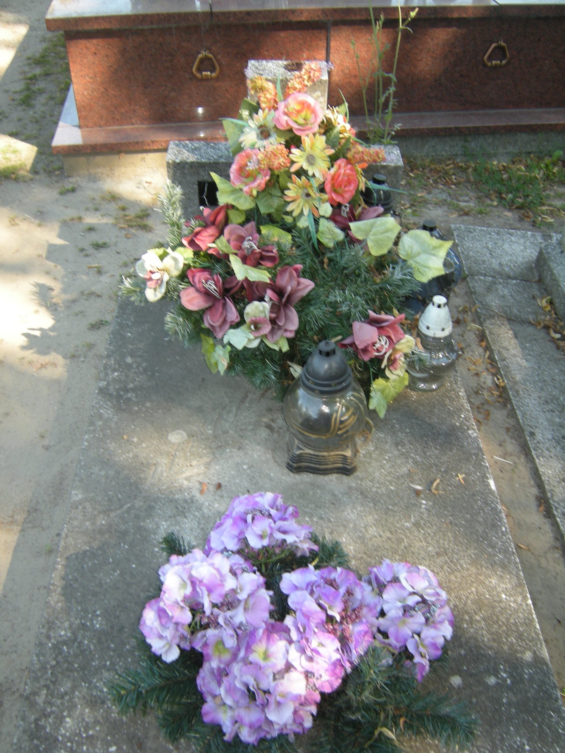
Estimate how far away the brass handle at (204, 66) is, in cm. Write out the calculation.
Edges: (204, 49), (204, 79)
Physical size ≈ 11.9 cm
Size in the image = 79 − 49 = 30 px
Focal length ≈ 670 px
Distance = focal length × physical size / size in the image = 670 × 11.9 / 30 = 265.8 cm
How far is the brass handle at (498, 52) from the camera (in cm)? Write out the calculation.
Edges: (499, 39), (499, 67)
Physical size ≈ 11.0 cm
Size in the image = 67 − 39 = 28 px
Distance = focal length × physical size / size in the image = 670 × 11.0 / 28 = 263.2 cm
